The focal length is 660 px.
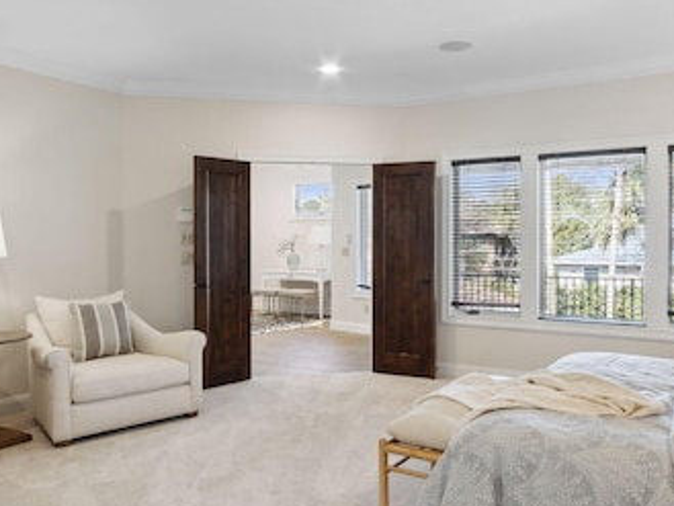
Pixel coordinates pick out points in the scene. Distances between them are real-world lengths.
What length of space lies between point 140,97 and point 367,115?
2.15m

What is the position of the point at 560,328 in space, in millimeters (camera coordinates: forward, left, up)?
(5770, -1934, -656)

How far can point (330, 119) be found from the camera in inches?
253

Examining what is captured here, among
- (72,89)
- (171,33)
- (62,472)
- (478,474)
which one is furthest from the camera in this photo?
(72,89)

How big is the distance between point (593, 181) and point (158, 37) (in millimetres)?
3718

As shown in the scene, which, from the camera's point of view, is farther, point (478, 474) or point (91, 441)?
point (91, 441)

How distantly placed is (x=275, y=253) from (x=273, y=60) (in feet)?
20.5

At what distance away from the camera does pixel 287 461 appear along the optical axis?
3905 millimetres

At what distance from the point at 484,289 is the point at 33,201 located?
3.97 metres

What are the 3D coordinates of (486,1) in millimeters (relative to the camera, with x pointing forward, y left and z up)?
(3983, -896, 1517)

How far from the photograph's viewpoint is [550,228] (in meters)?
5.89

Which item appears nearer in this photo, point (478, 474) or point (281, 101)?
point (478, 474)

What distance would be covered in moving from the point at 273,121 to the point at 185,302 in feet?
6.21

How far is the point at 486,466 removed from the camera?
229cm

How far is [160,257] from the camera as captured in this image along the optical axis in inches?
236

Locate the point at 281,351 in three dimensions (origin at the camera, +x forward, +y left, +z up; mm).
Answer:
(7671, 648, -1139)

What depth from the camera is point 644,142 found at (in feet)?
17.7

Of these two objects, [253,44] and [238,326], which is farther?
[238,326]

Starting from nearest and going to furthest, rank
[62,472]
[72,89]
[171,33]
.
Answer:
[62,472] → [171,33] → [72,89]

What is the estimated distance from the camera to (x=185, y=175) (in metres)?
6.05

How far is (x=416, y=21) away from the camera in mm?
4339

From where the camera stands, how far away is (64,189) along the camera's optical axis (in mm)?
5396

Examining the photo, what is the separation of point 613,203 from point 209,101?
368 centimetres
